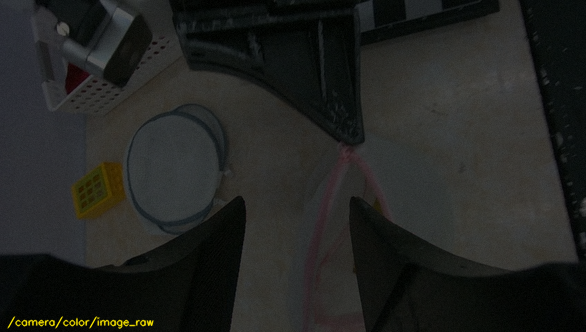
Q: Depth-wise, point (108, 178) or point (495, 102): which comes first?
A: Point (495, 102)
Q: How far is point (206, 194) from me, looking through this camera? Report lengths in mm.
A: 404 mm
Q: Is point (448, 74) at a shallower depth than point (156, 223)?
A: Yes
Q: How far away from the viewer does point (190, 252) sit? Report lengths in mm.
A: 80 mm
